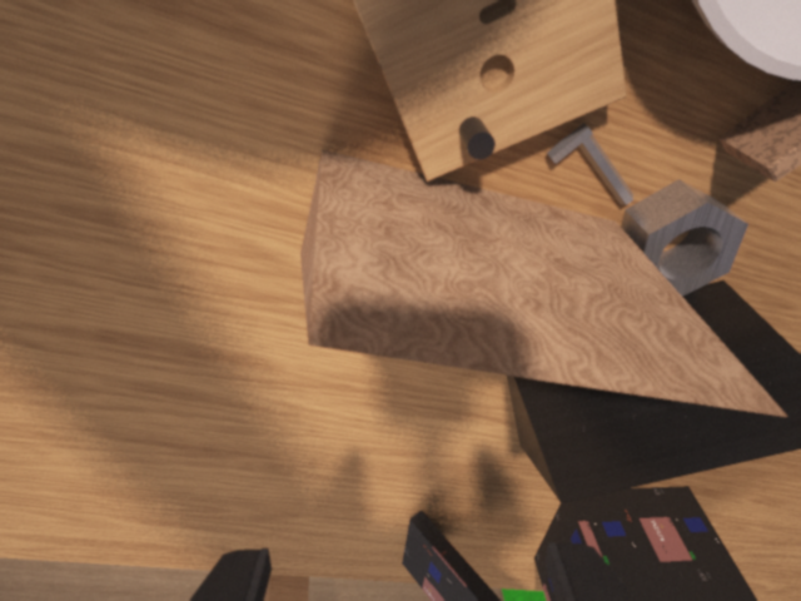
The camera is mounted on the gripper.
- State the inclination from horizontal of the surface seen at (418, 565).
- Around 56°.
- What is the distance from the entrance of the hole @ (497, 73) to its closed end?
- Around 0.6 centimeters.
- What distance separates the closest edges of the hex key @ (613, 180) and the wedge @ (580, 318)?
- Around 0.8 centimeters.
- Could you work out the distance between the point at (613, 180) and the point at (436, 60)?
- Around 8.5 centimeters.
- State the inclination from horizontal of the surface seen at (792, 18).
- Around 45°.
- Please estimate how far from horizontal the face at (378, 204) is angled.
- Around 90°.
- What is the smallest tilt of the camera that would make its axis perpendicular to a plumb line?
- Around 52°.
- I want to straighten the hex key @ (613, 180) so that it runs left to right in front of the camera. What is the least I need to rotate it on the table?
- Around 47°.
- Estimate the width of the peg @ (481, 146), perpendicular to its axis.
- Around 0.9 centimeters.
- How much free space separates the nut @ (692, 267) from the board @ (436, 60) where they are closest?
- Around 5.1 centimeters.
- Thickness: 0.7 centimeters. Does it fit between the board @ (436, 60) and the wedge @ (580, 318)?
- No.
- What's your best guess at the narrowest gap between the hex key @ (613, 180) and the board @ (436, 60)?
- Around 0.8 centimeters.
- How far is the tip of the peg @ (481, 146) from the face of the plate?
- Around 1.4 centimeters.
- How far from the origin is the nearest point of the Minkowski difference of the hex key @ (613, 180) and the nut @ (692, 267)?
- Around 0.5 centimeters.
